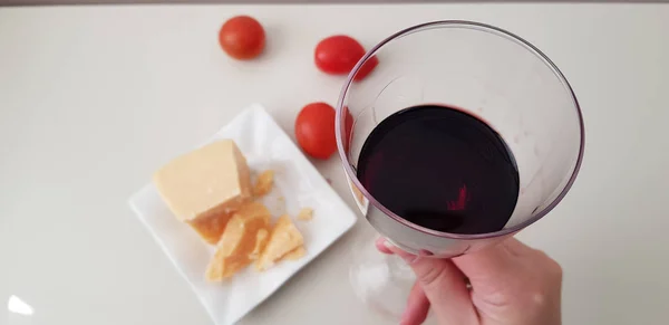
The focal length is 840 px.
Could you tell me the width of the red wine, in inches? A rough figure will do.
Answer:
2
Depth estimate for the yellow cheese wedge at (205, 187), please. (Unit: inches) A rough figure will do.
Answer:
15
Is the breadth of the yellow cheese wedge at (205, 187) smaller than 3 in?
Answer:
Yep
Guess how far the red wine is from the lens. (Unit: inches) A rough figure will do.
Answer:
12
